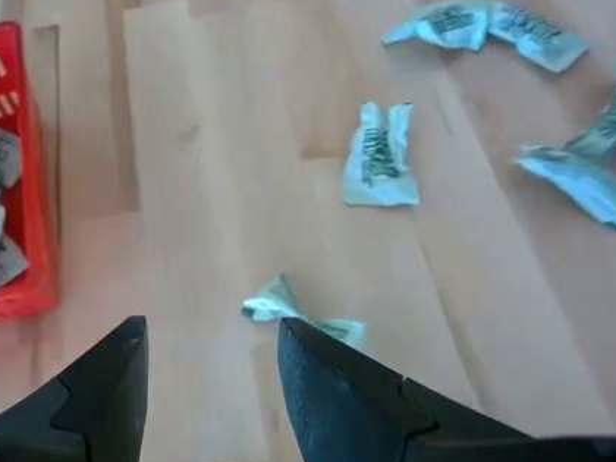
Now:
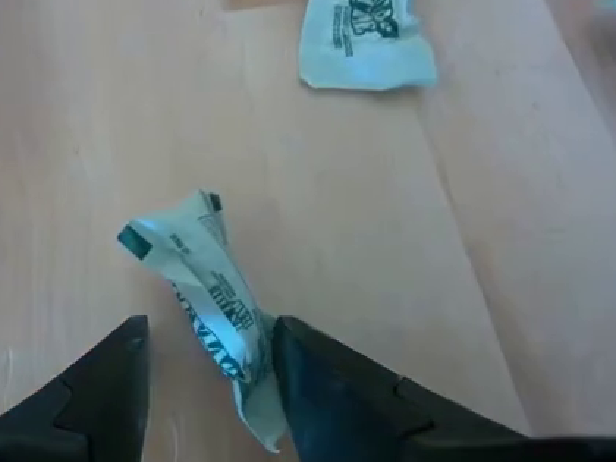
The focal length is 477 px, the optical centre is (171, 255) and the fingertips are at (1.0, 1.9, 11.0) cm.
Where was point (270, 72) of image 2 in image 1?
[326, 195]
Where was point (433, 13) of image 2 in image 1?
[418, 164]
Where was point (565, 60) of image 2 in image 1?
[498, 193]
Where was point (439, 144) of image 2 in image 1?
[422, 236]
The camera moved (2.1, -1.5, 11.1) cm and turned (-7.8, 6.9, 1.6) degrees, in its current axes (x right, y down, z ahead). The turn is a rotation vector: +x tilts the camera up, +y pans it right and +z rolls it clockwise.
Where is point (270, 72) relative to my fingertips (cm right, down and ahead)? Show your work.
Same point in image 1: (326, 195)
Lens distortion: small
Without the rotation = (326, 195) rotated by (7.8, -6.9, -1.6) degrees = (265, 127)
Parallax in y = 127 - 72 = 55 px
Pixels from centre = 127 - 255 = -128 px
Depth = (focal length · move down - pixels from centre · move ahead) / parallax = (477 · (-1.5) - (-128) · 11.1) / 55 = (-715.5 - (-1420.8)) / 55 = 705.3 / 55 = 12.8 cm
Right of the camera = (x - centre x) · depth / focal length = (270 - 171) · 12.8 / 477 = 2.7 cm
Down from the camera = (y - centre y) · depth / focal length = (72 - 255) · 12.8 / 477 = -4.9 cm
From the fingertips = (right, down, depth) - fingertips = (2.7, -4.9, 12.8) - (1.0, 1.9, 11.0) = (1.7, -6.8, 1.8) cm
If I closed now, would that point be between the fingertips? no
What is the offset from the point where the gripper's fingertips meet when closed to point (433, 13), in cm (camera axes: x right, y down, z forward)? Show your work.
Same point in image 1: (418, 164)
Lens distortion: small
Without the rotation = (418, 164) rotated by (7.8, -6.9, -1.6) degrees = (353, 95)
Parallax in y = 95 - 13 = 82 px
Pixels from centre = 95 - 255 = -160 px
Depth = (focal length · move down - pixels from centre · move ahead) / parallax = (477 · (-1.5) - (-160) · 11.1) / 82 = (-715.5 - (-1776)) / 82 = 1060.5 / 82 = 12.9 cm
Right of the camera = (x - centre x) · depth / focal length = (433 - 171) · 12.9 / 477 = 7.1 cm
Down from the camera = (y - centre y) · depth / focal length = (13 - 255) · 12.9 / 477 = -6.5 cm
From the fingertips = (right, down, depth) - fingertips = (7.1, -6.5, 12.9) - (1.0, 1.9, 11.0) = (6.1, -8.4, 1.9) cm
If I closed now, would that point be between the fingertips? no
